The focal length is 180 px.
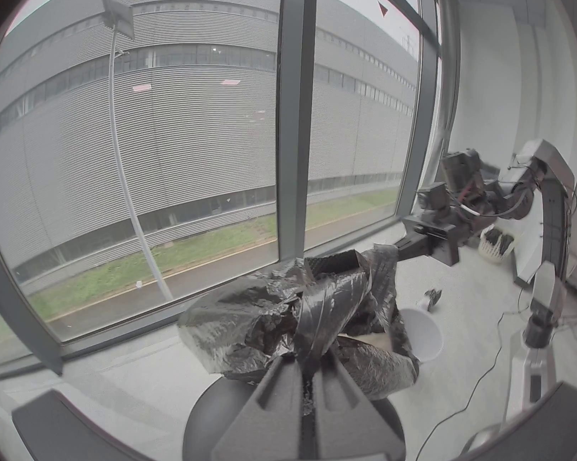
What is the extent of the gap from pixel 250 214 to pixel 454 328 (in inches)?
47.32

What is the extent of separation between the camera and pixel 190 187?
0.651 m

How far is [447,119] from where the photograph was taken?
122.6cm

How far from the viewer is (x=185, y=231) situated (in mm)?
702

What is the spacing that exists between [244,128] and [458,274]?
1.623 m

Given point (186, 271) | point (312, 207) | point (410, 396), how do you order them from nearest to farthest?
point (410, 396) → point (186, 271) → point (312, 207)

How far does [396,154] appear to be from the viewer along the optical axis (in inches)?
51.50

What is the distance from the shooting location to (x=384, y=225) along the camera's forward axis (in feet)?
5.178

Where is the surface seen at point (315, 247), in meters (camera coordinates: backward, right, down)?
(-1.221, 0.179, 0.115)

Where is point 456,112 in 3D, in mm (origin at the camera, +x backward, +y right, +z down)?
(-1176, 1568, -1183)

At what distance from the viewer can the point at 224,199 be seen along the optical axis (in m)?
0.744

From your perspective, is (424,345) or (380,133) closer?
(424,345)

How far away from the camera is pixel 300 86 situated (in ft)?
2.013

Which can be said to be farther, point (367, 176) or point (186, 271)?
point (367, 176)

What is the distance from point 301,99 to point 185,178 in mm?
525

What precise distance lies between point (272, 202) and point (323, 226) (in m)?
0.424

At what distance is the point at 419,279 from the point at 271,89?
130.7 centimetres

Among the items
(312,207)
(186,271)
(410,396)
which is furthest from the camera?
(312,207)

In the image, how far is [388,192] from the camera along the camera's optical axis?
1434mm

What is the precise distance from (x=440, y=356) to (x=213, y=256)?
1154mm

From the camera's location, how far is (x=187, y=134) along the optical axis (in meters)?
0.571

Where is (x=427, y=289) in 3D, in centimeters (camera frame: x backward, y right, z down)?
(-90.5, 84.1, 35.4)

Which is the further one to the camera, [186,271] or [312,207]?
[312,207]
